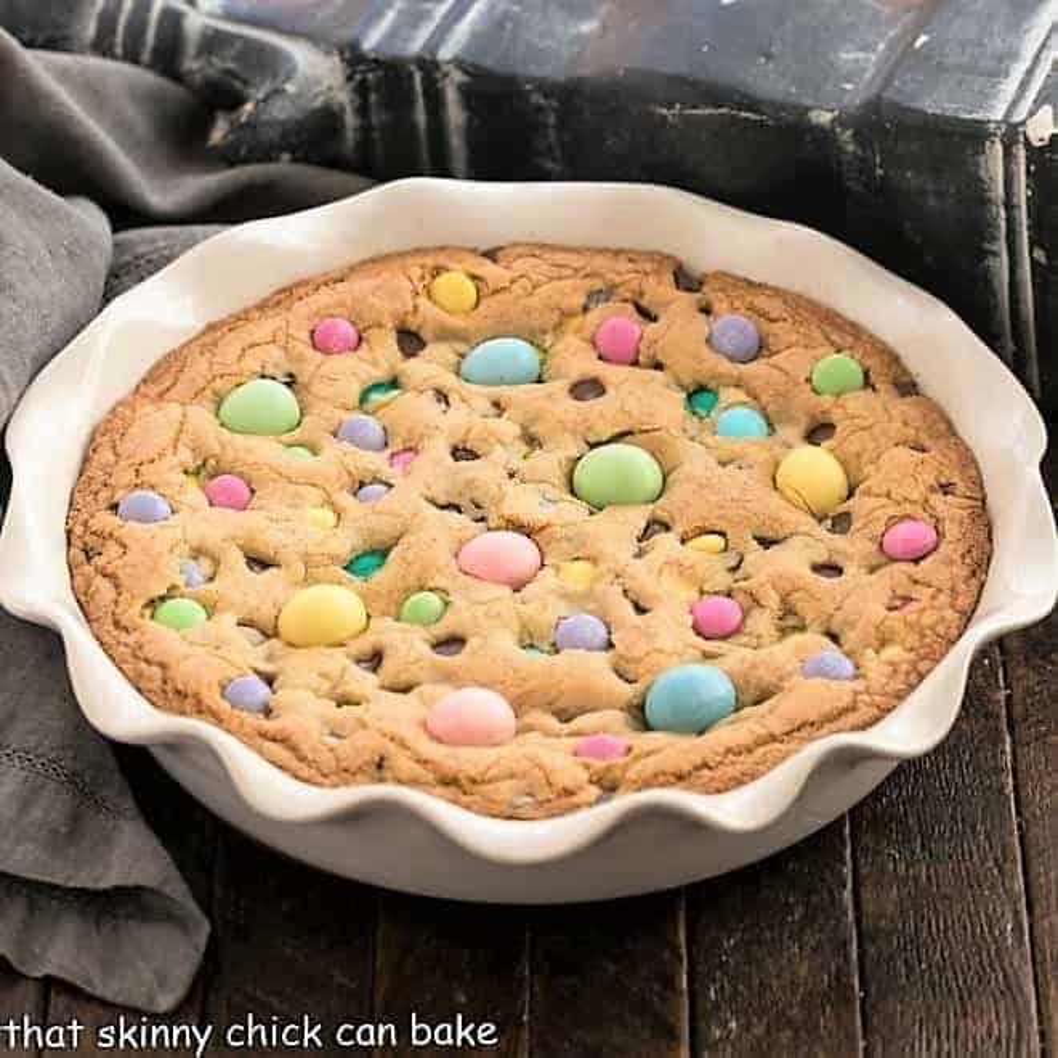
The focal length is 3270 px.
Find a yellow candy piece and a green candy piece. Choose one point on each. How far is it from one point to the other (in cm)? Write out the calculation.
Yellow candy piece: at (323, 616), depth ≈ 81.6 cm
Green candy piece: at (617, 476), depth ≈ 85.0 cm
Difference across the image ≈ 8.2 cm
Depth difference = 85.0 - 81.6 = 3.4 cm
Distance = sqrt(difference across the image^2 + depth difference^2) = sqrt(8.2^2 + 3.4^2) = 8.9 cm
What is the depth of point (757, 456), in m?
0.860
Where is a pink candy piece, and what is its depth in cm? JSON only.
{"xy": [472, 718], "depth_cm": 78.4}
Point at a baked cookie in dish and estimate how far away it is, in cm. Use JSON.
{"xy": [529, 528], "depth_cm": 84.2}
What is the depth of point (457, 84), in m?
0.964
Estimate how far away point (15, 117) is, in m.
0.962
